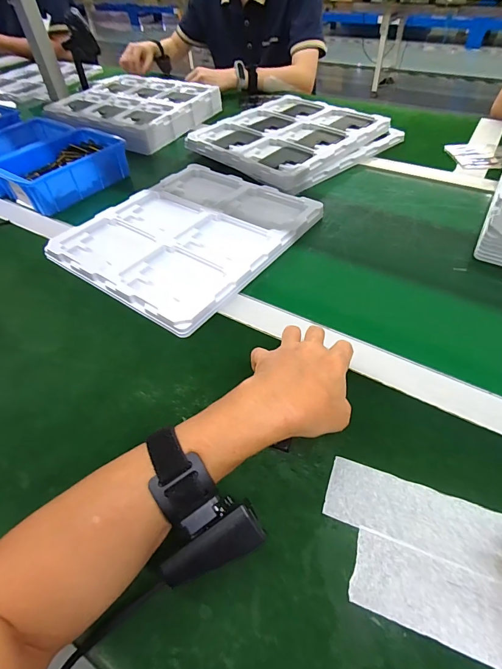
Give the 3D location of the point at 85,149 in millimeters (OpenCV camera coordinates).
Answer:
(-314, -351, 697)

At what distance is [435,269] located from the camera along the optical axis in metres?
0.486

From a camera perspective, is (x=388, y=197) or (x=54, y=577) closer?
(x=54, y=577)

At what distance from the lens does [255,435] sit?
24.2 centimetres

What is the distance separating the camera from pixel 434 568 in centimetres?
26.4

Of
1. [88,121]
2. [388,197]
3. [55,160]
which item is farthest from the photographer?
[88,121]

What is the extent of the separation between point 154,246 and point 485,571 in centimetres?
49.1

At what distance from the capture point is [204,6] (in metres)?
1.037

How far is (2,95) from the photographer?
3.210 feet

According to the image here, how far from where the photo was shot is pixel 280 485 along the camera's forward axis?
306 millimetres

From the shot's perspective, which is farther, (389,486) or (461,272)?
(461,272)

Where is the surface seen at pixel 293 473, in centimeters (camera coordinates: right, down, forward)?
(3.7, 11.8, 31.3)

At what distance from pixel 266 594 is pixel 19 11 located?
1187 millimetres

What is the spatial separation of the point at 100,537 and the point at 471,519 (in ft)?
0.884

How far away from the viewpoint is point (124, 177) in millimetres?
674

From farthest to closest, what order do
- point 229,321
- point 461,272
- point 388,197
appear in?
point 388,197
point 461,272
point 229,321

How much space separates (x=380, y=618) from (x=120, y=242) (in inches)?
19.93

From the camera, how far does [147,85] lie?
2.901ft

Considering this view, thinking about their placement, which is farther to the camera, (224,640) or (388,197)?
(388,197)

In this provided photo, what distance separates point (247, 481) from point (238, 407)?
0.296ft

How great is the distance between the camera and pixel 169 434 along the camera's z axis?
0.816 ft

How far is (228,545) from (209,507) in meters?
0.027

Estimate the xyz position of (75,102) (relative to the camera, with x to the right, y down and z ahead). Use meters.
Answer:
(-0.395, -0.523, 0.829)
